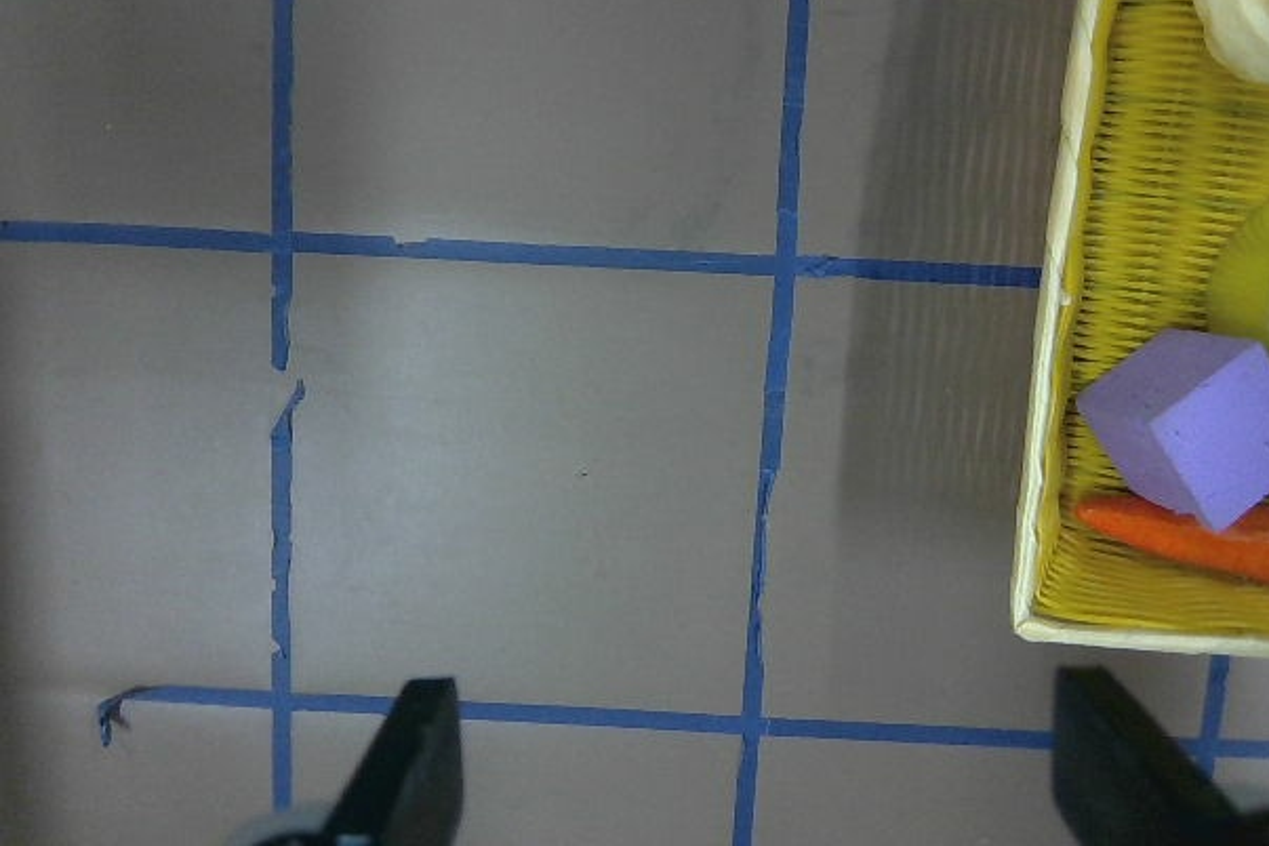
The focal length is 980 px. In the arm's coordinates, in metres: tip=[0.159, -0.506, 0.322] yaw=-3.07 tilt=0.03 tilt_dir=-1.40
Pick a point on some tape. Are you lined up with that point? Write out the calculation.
Tape: at (1265, 272)
Where the gripper would land: (710, 415)
Offset right in the image ≈ 0.242 m
Offset up in the image ≈ 0.066 m
Image right, in the arm's axes = (cos(yaw), sin(yaw)) = (cos(-3.07), sin(-3.07)) = (-0.997, -0.072)
Image up, in the arm's axes = (-sin(yaw), cos(yaw)) = (0.072, -0.997)
Move = offset right × image right + offset up × image up = 0.242 × (-0.997, -0.072) + 0.066 × (0.072, -0.997) = (-0.237, -0.083) m
New position = tip + move = (0.159, -0.506) + (-0.237, -0.083) = (-0.078, -0.589) m
Distance to move = √((-0.237)² + (-0.083)²) = 0.251 m
Lined up (within 0.02 m)? 0.251 ≥ 0.02, so no
